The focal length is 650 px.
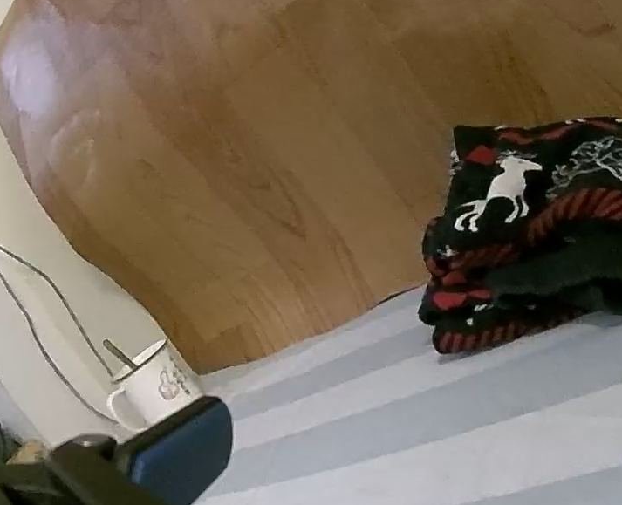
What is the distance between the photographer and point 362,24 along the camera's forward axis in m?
0.532

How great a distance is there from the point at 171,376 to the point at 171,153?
0.784 ft

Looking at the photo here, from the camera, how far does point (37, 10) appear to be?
0.630m

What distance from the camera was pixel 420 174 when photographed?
0.560m

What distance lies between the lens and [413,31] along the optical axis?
521 mm

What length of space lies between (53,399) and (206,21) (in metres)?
0.539

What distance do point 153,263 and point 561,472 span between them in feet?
1.748

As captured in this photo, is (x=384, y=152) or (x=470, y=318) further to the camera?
(x=384, y=152)

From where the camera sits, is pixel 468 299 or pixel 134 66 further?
pixel 134 66

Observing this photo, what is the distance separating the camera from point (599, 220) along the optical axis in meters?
0.348

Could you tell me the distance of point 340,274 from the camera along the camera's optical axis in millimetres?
625

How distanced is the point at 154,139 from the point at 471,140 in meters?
0.332

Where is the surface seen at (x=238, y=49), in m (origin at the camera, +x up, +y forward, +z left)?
(0.183, 0.570, 0.071)

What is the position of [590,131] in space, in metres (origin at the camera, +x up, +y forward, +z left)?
(0.085, 0.406, -0.187)

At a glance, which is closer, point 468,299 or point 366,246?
point 468,299

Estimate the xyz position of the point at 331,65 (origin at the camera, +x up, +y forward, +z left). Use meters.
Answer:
(0.163, 0.554, -0.013)

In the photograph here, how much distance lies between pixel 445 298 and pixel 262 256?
270 millimetres

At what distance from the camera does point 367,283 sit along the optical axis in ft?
2.027

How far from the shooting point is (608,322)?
351 mm

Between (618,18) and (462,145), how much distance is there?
175 mm

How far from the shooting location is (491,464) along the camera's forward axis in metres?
0.309
